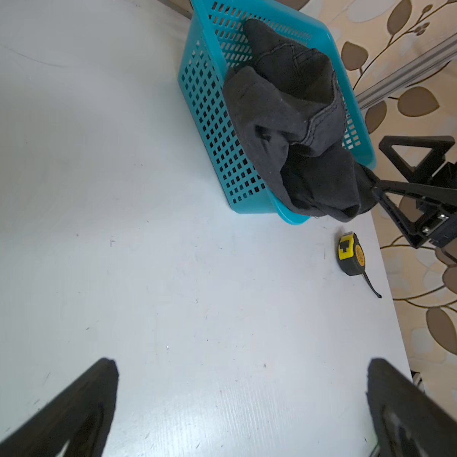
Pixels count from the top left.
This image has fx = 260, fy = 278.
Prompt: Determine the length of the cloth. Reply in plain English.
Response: About 24.3 centimetres.

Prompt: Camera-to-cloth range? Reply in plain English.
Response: It's roughly 24.7 centimetres from the lens.

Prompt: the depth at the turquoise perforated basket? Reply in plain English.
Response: Roughly 26.9 centimetres.

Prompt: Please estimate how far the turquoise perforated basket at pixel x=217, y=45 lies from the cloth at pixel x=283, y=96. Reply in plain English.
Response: Roughly 9.2 centimetres.

